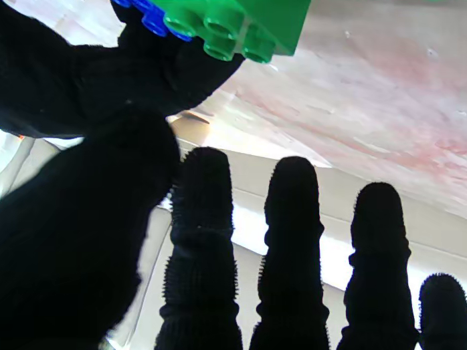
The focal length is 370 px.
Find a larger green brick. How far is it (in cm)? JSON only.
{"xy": [232, 1], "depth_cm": 8.4}
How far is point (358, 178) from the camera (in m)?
0.443
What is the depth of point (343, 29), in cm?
16.2
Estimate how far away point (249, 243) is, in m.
0.492
